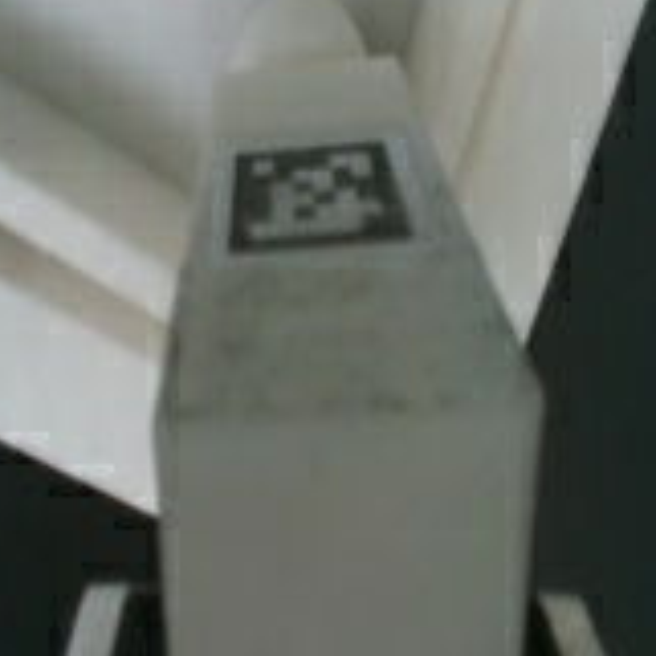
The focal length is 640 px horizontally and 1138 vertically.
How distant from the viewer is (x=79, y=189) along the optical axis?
12.0 centimetres

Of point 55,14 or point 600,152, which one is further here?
point 600,152

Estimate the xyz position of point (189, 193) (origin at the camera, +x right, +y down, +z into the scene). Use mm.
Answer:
(-31, -17, 140)

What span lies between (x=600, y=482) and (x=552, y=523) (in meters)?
0.014

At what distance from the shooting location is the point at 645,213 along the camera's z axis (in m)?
0.159

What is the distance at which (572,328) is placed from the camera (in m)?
0.166

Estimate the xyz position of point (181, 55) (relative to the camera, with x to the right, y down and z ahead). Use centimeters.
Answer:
(-3.1, -3.3, 13.4)

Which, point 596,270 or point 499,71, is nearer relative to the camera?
point 499,71

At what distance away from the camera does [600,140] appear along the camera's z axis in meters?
0.153

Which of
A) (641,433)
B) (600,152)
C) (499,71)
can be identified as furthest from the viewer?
(641,433)

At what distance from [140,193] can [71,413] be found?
0.093 feet

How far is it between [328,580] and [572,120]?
0.269 feet

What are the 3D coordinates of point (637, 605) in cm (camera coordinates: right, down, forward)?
(8.8, 4.4, 19.2)

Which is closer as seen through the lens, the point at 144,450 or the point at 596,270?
the point at 144,450

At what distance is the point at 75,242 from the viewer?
0.115 meters

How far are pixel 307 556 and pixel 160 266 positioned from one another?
67 mm

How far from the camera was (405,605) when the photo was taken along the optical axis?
6.4 cm

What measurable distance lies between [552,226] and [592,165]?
0.035 m

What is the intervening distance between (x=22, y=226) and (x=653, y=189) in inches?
5.50

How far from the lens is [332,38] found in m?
0.124

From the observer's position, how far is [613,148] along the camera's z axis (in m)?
0.154

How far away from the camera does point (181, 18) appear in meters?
0.132

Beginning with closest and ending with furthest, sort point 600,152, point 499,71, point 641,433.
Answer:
point 499,71
point 600,152
point 641,433
